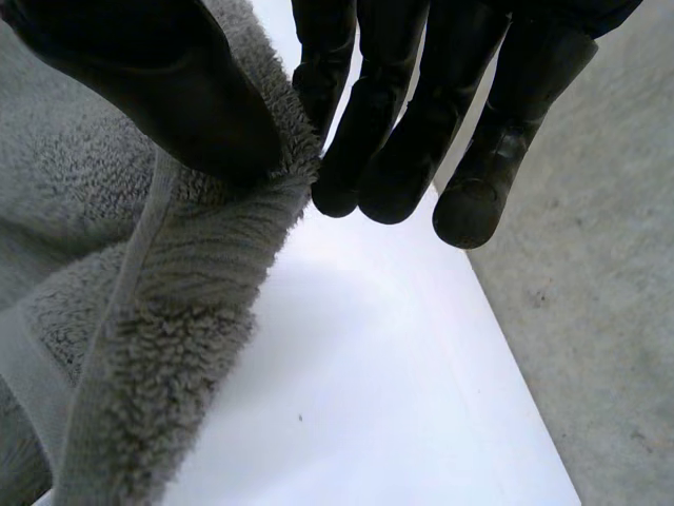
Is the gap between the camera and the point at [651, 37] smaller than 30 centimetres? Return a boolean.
false

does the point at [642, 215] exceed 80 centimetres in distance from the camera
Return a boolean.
false

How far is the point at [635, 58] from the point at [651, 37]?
About 2.5 centimetres, straight-line.

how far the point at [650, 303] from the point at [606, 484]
Estimated: 25.5 centimetres.

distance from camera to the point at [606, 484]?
It's 55.4 centimetres away.

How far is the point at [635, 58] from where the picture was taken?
About 51.3 centimetres.

